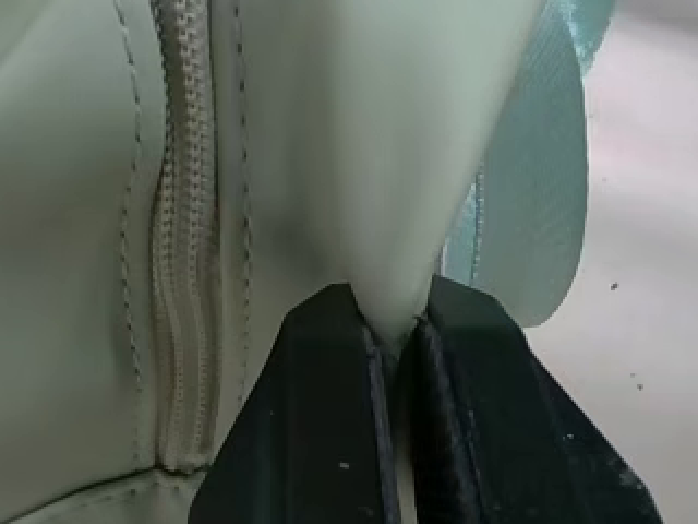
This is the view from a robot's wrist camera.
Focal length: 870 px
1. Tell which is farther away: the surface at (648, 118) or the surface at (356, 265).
the surface at (648, 118)
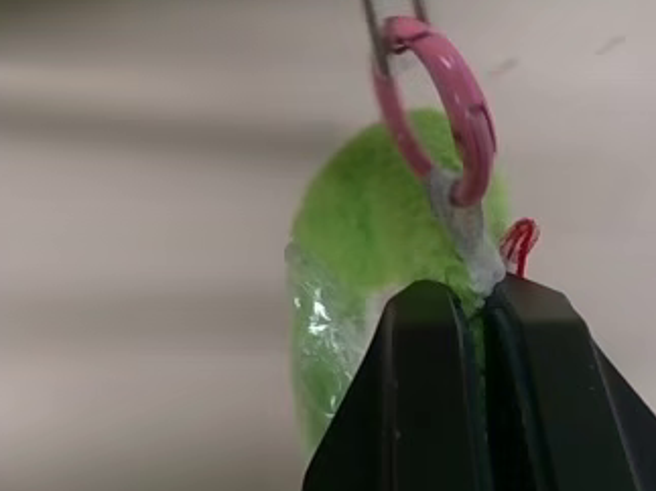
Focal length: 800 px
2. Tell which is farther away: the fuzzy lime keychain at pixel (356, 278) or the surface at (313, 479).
the fuzzy lime keychain at pixel (356, 278)
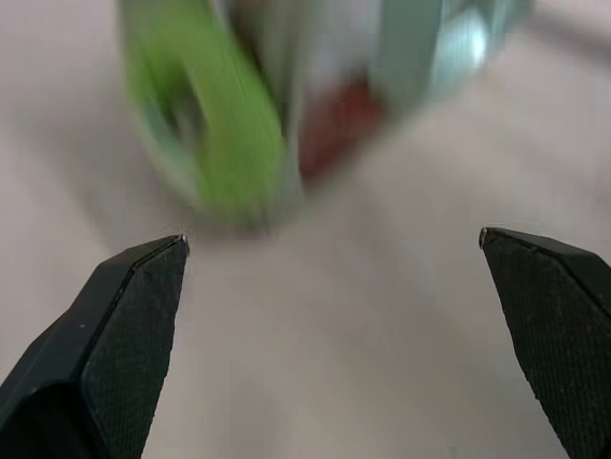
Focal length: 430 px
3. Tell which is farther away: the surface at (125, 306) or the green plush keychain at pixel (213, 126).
the green plush keychain at pixel (213, 126)
